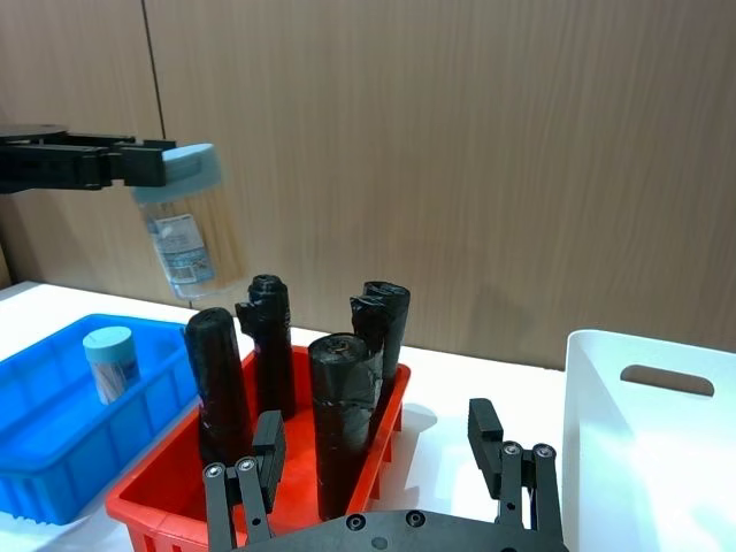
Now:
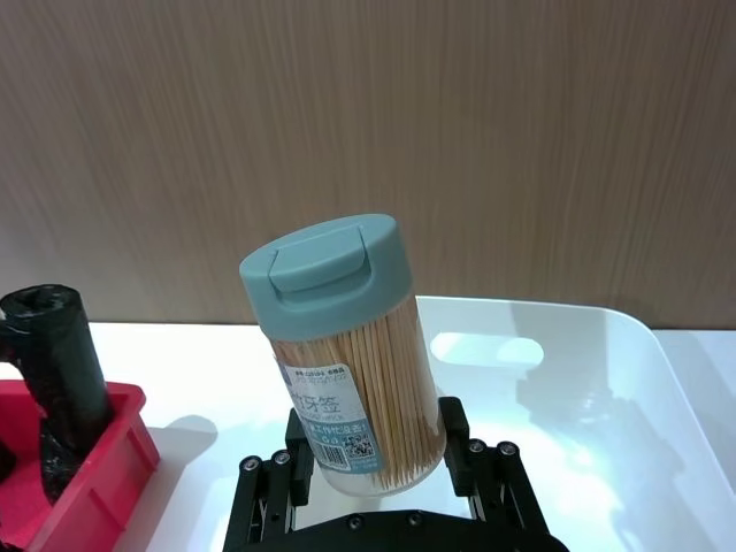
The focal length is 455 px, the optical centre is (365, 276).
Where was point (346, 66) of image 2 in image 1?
[576, 174]
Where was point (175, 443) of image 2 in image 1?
[406, 418]
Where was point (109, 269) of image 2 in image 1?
[346, 291]
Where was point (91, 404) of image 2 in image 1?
[394, 364]
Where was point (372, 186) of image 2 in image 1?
[572, 257]
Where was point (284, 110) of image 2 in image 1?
[522, 197]
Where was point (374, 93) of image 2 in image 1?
[591, 194]
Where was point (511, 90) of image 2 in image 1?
[695, 203]
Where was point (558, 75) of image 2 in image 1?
[734, 197]
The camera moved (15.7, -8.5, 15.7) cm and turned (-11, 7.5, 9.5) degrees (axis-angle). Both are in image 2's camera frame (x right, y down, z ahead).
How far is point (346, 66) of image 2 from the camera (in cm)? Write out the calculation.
Same point in image 1: (576, 174)
Lens distortion: small
Corrected for the turn = (576, 174) rotated by (11, -7.5, -9.5) degrees = (492, 55)
Disparity in x = 492 - 346 = 146 px
Pixels from centre = 492 - 365 = 127 px
Depth = (focal length × move right - pixels from centre × move ahead) / disparity = (455 × 15.7 - 127 × 15.7) / 146 = (7143.5 - 1993.9) / 146 = 5149.6 / 146 = 35.3 cm
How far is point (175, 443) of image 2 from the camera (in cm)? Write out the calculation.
Same point in image 1: (406, 418)
Lens distortion: small
Corrected for the turn = (406, 418) rotated by (11, -7.5, -9.5) degrees = (361, 323)
Disparity in x = 361 - 175 = 186 px
Pixels from centre = 361 - 365 = -4 px
Depth = (focal length × move right - pixels from centre × move ahead) / disparity = (455 × 15.7 - (-4) × 15.7) / 186 = (7143.5 - (-62.8)) / 186 = 7206.3 / 186 = 38.7 cm
